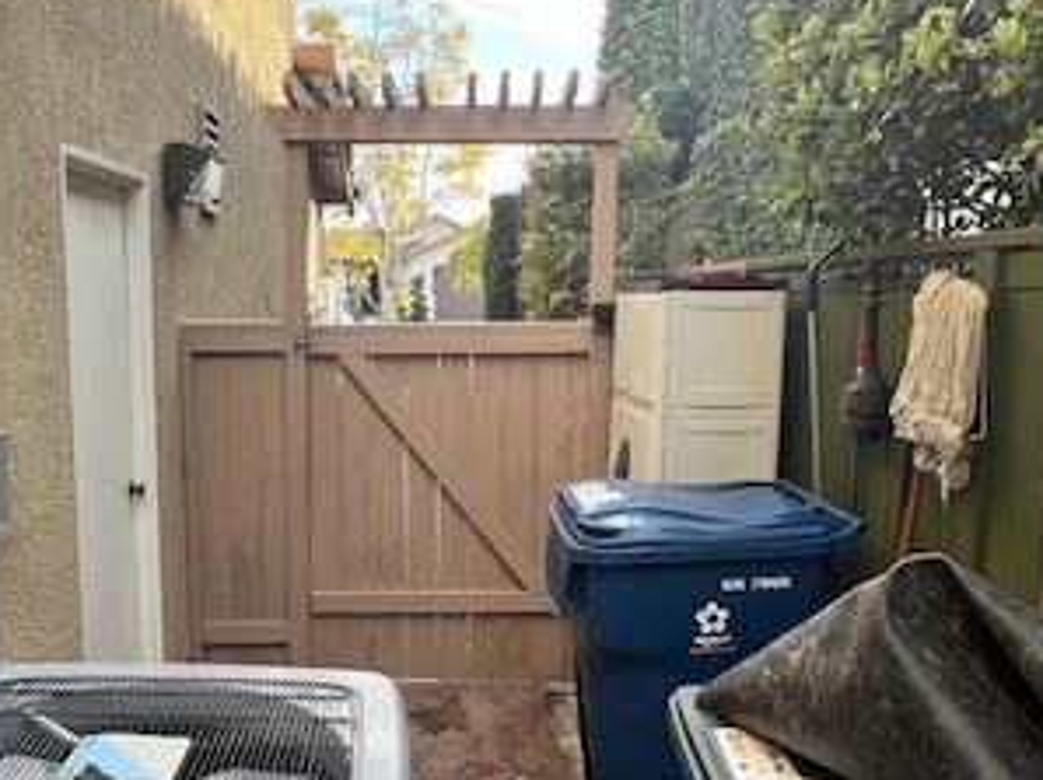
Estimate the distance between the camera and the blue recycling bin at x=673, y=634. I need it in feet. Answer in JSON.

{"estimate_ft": 9.2}

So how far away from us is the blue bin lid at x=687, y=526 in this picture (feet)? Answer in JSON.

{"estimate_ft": 9.3}

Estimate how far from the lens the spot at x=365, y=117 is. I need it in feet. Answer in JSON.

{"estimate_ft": 13.2}

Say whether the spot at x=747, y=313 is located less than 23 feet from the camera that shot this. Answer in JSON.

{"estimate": true}

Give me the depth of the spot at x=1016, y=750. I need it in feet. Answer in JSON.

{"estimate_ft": 4.3}

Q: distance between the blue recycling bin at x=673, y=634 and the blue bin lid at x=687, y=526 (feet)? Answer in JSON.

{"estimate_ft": 0.8}

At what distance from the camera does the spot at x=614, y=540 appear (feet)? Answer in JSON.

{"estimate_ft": 9.2}

